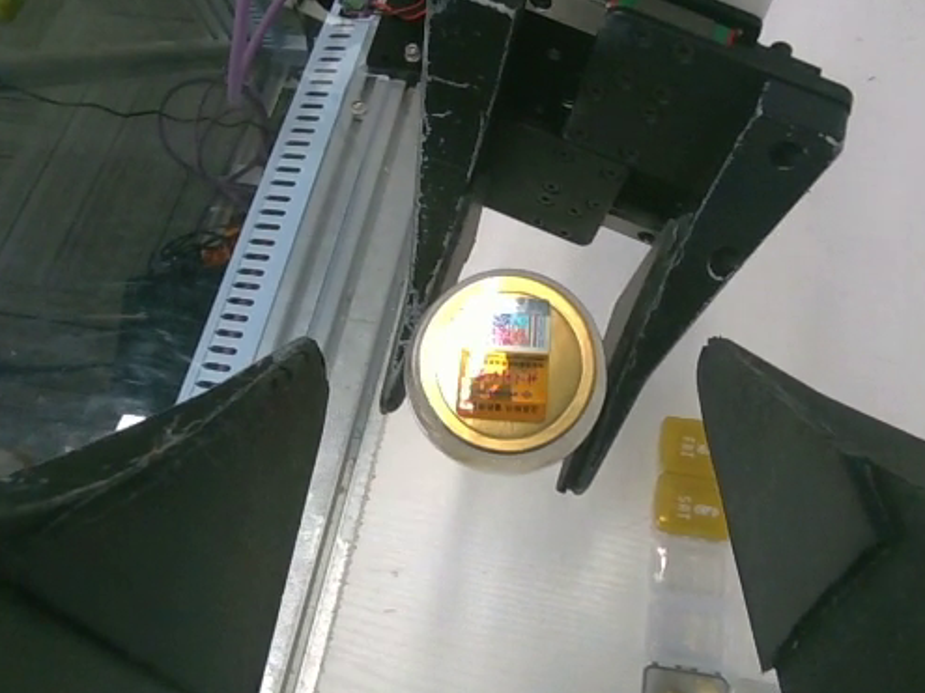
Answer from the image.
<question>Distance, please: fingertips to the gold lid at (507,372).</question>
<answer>0.4 centimetres</answer>
